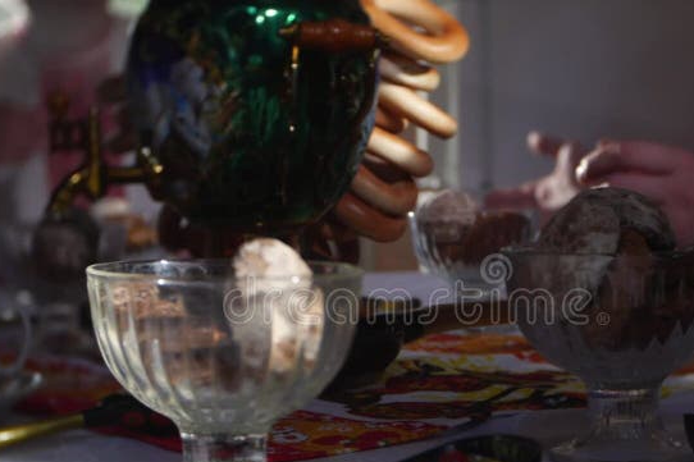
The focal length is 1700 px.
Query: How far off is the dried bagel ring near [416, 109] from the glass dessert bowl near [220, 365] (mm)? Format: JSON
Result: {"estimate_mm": 298}
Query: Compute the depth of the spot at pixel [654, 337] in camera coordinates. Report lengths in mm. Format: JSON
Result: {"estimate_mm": 705}
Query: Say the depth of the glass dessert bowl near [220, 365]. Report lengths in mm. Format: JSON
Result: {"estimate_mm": 616}
